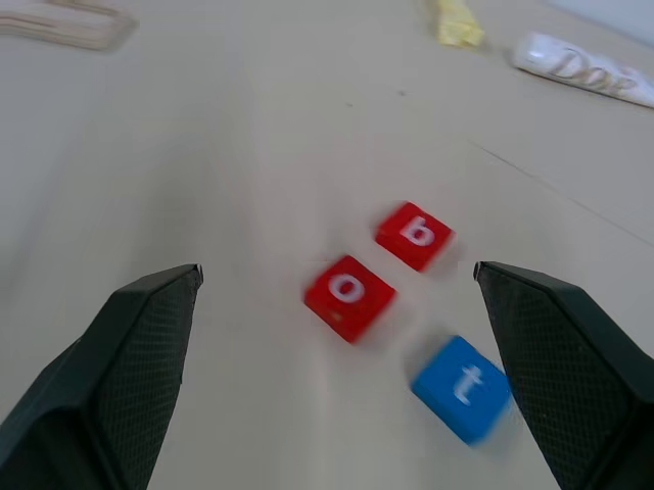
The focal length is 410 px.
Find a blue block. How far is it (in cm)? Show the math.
Pixel: (460, 385)
Opposite edges: (440, 417), (490, 363)
Span in pixels = √((490 − 440)² + (417 − 363)²) = 74 px
True span ≈ 3.0 cm
Depth = focal length × true span ÷ span in pixels = 410 × 3.0 ÷ 74 = 16.6 cm
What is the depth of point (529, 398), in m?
0.079
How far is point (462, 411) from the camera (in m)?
0.149
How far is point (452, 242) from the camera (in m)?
0.213
